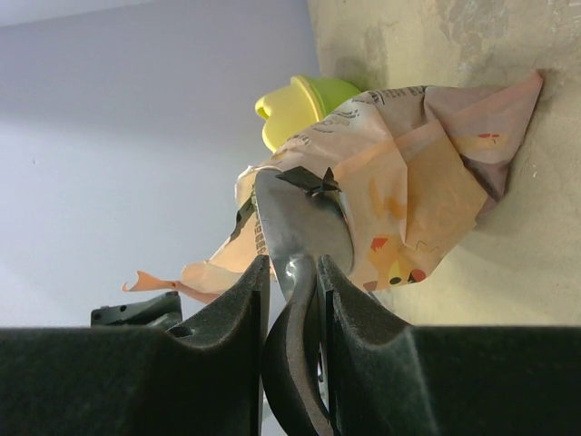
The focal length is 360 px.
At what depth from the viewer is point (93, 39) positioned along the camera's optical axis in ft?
2.598

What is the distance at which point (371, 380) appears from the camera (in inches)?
2.11

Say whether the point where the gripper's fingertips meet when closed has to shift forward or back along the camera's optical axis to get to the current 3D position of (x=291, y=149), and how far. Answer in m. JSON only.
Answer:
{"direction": "forward", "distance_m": 0.082}

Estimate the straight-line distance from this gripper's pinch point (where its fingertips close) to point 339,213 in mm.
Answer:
58

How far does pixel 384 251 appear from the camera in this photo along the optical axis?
26.4 cm

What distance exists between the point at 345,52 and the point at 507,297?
467 millimetres

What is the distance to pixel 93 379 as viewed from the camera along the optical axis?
3.2cm

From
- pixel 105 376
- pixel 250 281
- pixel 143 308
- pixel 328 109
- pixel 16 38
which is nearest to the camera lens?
pixel 105 376

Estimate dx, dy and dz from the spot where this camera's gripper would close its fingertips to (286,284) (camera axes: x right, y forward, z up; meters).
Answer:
(-0.003, 0.005, -0.011)

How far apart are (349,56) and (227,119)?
376 mm

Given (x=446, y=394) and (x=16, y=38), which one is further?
(x=16, y=38)

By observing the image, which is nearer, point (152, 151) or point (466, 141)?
point (466, 141)

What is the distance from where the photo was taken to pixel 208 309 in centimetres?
9.0

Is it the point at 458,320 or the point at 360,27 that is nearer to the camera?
the point at 458,320

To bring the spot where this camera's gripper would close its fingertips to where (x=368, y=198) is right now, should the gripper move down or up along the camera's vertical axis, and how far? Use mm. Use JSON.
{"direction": "up", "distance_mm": 32}

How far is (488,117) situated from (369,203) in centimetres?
9.8

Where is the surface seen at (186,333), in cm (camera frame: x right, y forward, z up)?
(-2.2, 7.1, -2.2)

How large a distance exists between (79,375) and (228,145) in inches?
34.25

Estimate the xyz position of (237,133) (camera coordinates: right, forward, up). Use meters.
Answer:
(-0.143, 0.862, 0.215)

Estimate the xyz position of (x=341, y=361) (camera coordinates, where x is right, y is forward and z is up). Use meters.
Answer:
(0.010, 0.077, -0.030)

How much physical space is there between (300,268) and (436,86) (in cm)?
20.1

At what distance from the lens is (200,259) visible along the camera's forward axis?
0.914 m

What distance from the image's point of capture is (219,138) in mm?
860

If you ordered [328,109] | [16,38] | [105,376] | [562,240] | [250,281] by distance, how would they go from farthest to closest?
[16,38], [328,109], [562,240], [250,281], [105,376]

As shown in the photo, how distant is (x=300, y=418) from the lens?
90 mm

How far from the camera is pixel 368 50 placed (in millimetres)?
493

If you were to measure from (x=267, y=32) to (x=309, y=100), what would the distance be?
16.50 inches
